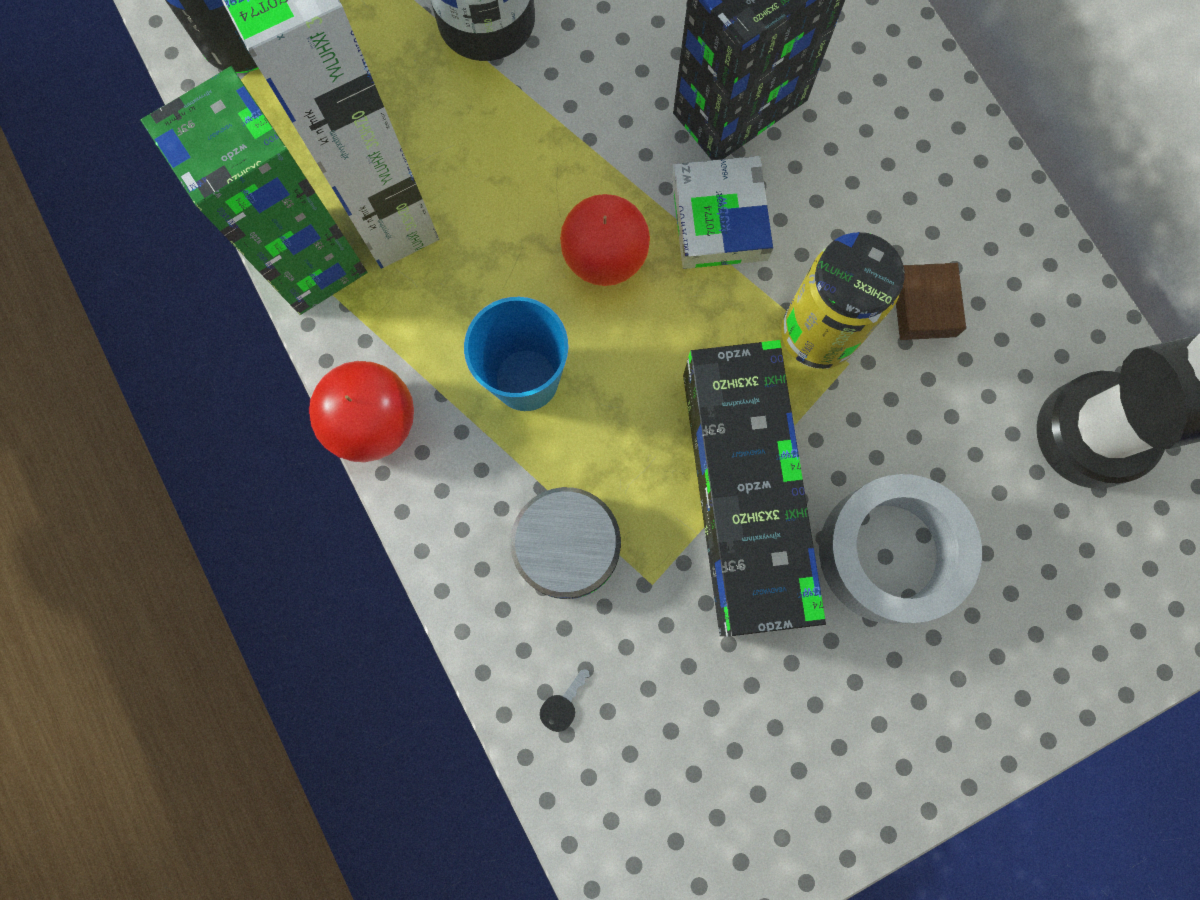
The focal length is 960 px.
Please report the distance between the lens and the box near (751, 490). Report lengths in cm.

70.2 centimeters.

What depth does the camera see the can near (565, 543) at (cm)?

The depth is 73.2 centimeters.

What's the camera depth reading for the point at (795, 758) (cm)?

Somewhere near 73.5 centimeters.

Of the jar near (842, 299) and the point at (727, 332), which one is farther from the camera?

My answer is the point at (727, 332).

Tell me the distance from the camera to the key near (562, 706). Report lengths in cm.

Depth: 73.9 centimeters.

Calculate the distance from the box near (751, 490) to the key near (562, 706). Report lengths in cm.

Approximately 22.2 centimeters.

